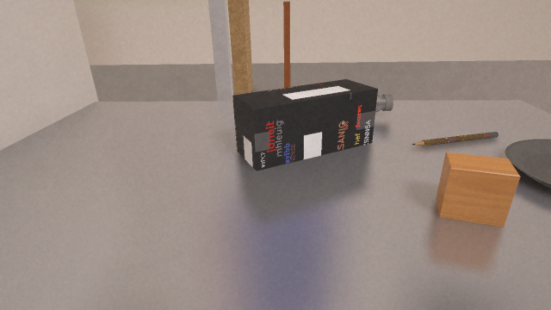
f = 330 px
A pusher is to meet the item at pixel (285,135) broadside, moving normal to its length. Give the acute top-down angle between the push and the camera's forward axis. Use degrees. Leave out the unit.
26
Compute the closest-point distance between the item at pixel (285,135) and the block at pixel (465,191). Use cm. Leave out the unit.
15.2
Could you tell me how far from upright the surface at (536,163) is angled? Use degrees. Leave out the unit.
90
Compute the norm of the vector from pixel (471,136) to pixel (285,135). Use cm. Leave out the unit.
29.2
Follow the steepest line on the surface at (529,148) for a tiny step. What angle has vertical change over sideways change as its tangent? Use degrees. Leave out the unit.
34
